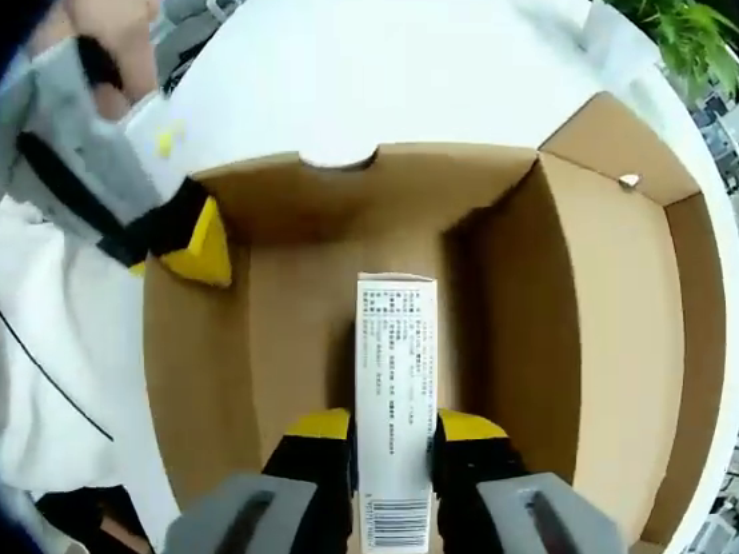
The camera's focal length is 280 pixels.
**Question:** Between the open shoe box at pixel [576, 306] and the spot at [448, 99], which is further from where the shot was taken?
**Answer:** Of the two, the spot at [448, 99] and the open shoe box at pixel [576, 306], the farther is the spot at [448, 99].

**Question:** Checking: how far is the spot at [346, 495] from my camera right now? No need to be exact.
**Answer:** The picture puts the spot at [346, 495] at a depth of 6 cm.

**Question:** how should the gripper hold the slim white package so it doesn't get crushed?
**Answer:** gently, by its sides

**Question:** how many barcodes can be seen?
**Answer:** there is one barcode in view.

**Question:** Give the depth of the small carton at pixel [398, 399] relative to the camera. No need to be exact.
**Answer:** Seen from the camera, the small carton at pixel [398, 399] lies at a depth of 9 cm.

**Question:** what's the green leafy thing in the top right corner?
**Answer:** it's a plant.

